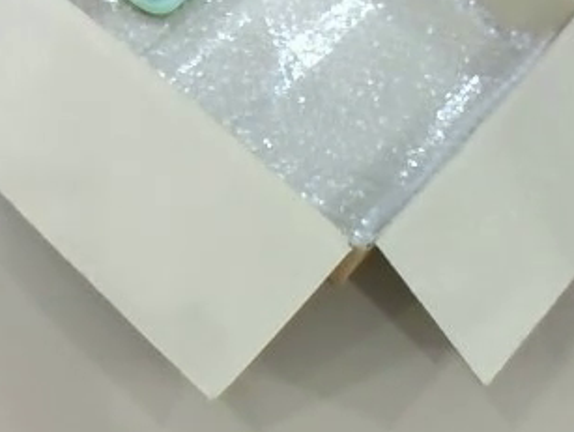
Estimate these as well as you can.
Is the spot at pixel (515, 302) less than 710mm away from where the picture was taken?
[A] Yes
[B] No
A
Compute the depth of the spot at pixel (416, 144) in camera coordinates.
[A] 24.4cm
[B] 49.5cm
B
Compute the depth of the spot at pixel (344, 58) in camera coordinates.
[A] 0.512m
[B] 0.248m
A
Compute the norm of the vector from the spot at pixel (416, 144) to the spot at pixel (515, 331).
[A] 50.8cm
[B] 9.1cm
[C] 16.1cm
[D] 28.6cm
C
